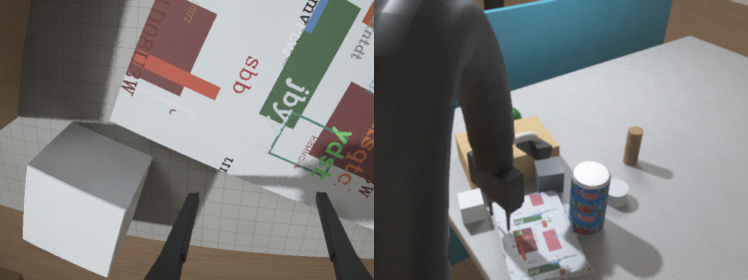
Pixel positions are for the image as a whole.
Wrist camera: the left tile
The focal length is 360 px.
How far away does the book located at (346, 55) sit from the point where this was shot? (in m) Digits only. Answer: 0.115
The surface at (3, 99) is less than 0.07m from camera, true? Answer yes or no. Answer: no
